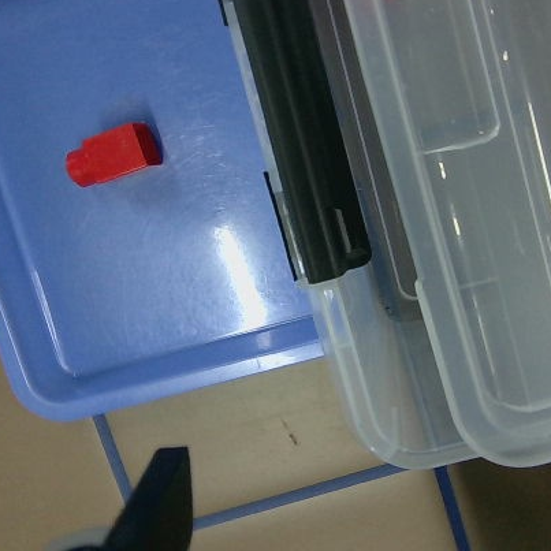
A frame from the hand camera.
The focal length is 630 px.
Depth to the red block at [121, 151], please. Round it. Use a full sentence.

Seen from the camera, the red block at [121, 151] lies at a depth of 43 cm.

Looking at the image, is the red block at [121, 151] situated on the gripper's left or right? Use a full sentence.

The red block at [121, 151] is positioned to the gripper's left.

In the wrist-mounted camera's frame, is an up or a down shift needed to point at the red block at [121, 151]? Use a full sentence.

In the gripper's camera frame, the direction toward the red block at [121, 151] is up.

